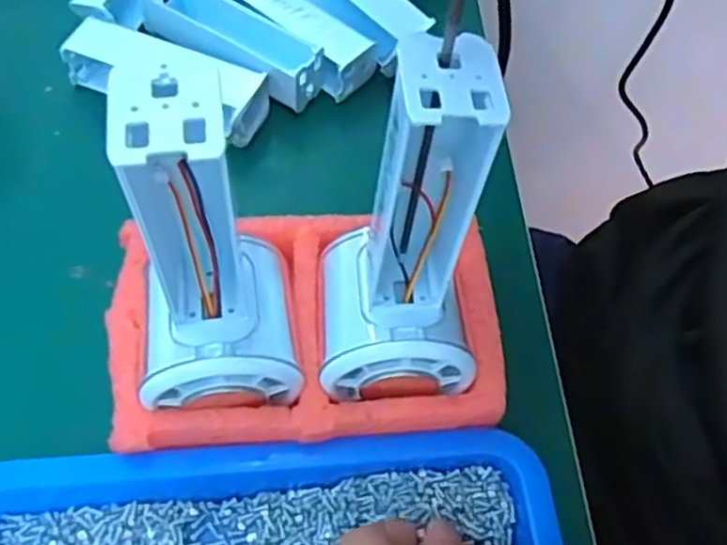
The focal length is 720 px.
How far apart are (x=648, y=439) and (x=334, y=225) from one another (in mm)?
190

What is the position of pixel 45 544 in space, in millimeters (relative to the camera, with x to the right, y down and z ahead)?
(-113, 97, 258)

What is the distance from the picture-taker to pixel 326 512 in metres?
0.272

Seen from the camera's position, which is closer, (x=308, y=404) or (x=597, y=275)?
(x=308, y=404)

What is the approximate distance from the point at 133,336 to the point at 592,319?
0.848 feet

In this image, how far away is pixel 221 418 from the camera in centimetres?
25.6

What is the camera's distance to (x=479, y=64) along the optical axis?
182 millimetres

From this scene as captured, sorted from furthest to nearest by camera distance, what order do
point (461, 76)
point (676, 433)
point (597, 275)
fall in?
point (597, 275) → point (676, 433) → point (461, 76)

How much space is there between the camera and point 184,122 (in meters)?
0.164

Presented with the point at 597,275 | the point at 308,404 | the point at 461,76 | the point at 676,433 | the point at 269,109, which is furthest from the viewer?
the point at 597,275

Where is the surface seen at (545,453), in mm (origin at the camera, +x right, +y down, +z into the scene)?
(70, 69, 278)

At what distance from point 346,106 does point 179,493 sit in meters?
0.217

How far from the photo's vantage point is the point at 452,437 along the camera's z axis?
0.273m

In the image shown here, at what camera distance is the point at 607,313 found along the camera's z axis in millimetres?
406

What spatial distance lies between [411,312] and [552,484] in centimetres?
8.8

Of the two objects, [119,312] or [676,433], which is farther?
[676,433]

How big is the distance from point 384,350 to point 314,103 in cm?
18.7

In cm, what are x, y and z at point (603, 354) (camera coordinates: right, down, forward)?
(12.8, 4.4, 38.6)

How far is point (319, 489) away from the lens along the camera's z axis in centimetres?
27.6

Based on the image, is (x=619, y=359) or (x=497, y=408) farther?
(x=619, y=359)

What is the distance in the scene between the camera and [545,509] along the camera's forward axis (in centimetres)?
26.6

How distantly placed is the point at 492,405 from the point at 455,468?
0.031 meters

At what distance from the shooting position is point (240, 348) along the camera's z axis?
0.241m
